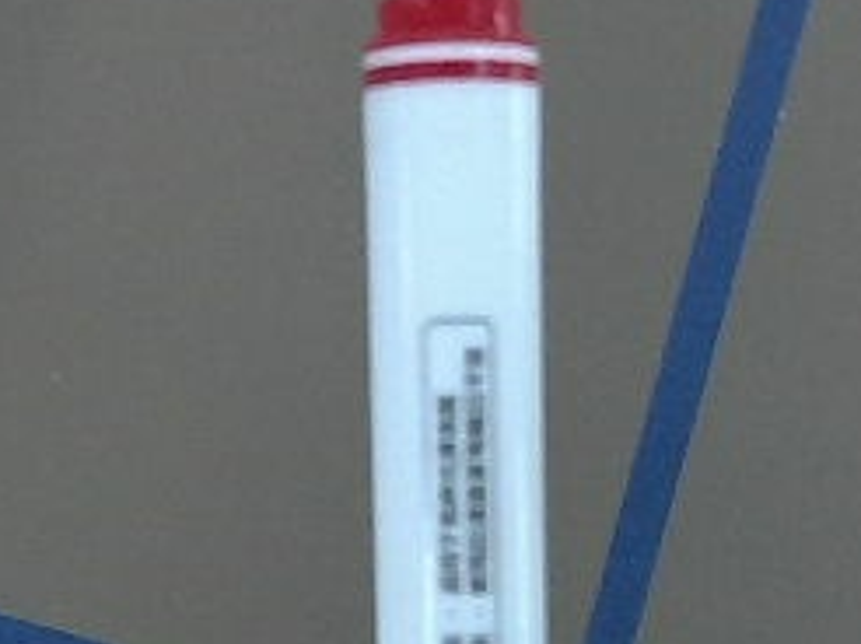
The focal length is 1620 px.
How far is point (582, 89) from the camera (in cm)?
34.0
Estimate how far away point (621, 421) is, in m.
0.339
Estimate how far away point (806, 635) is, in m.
0.338
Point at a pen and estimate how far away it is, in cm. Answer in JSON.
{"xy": [449, 68], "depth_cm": 12.6}
